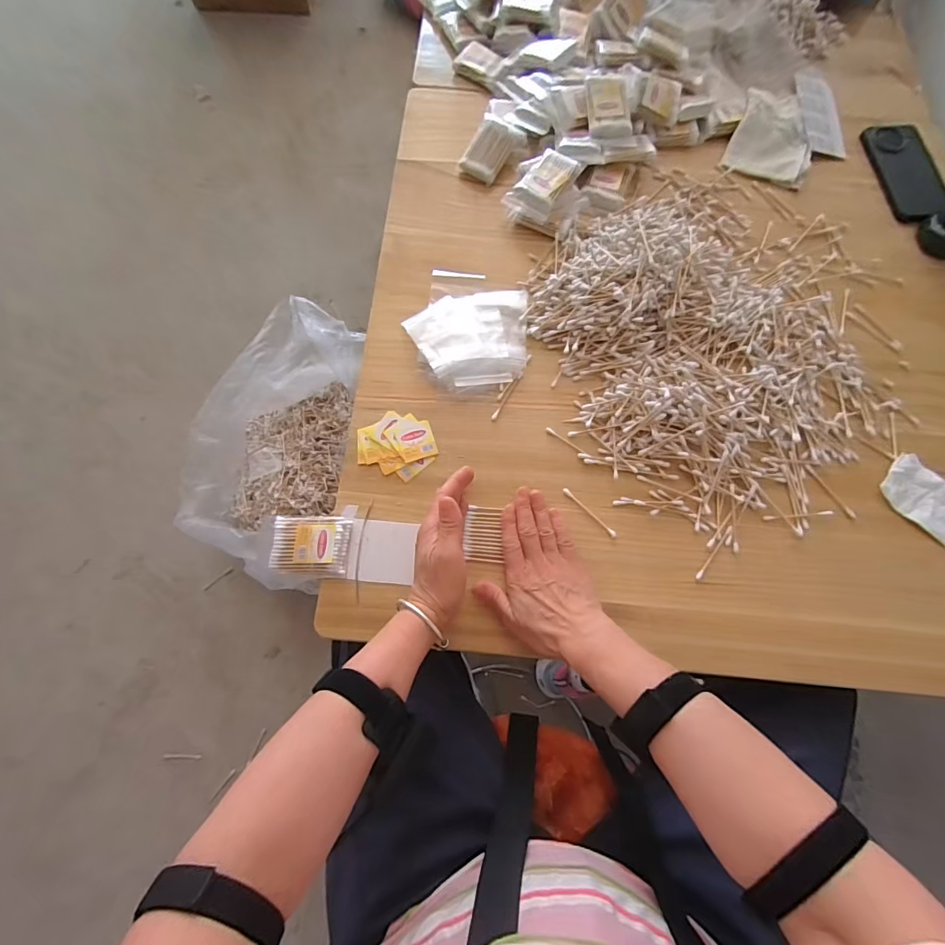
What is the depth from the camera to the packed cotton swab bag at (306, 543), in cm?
46.0
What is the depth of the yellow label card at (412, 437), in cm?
49.4
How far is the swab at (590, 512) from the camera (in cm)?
46.6
